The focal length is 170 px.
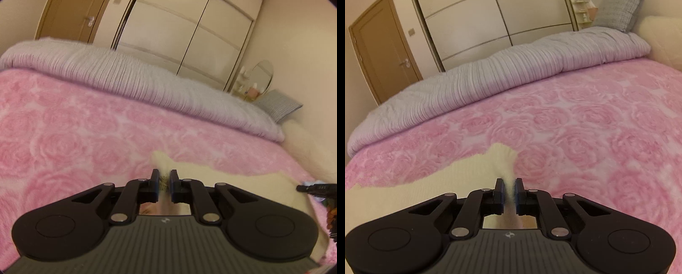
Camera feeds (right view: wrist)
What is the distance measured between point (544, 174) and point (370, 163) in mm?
815

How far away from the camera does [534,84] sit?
0.671 meters

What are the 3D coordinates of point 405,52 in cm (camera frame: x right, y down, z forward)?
(-138.8, -111.6, 163.3)

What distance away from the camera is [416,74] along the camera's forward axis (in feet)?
5.978

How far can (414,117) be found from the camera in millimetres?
708

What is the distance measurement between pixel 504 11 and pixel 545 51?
4.726 ft

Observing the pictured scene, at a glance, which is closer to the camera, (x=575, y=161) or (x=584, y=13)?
(x=575, y=161)

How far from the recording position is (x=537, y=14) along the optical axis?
1625 mm

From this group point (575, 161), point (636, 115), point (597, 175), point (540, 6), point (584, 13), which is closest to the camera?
point (597, 175)

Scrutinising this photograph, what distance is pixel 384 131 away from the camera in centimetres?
72.0

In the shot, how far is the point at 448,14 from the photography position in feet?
4.876

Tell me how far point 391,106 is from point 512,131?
824 millimetres

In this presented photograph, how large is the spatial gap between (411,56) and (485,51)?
976mm

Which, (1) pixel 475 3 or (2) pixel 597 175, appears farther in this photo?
(1) pixel 475 3

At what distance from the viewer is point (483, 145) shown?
1.391ft

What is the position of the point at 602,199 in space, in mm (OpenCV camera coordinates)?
(130, 89, 206)

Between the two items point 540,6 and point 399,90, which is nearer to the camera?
point 540,6

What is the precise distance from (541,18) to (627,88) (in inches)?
69.81

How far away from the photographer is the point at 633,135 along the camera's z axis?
28.5cm

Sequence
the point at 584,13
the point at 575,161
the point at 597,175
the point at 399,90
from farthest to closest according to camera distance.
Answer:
the point at 399,90, the point at 584,13, the point at 575,161, the point at 597,175

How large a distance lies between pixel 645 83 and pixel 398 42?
2.476 m

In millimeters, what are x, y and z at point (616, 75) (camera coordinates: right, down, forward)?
(413, -248, 547)

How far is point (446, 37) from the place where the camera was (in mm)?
1648
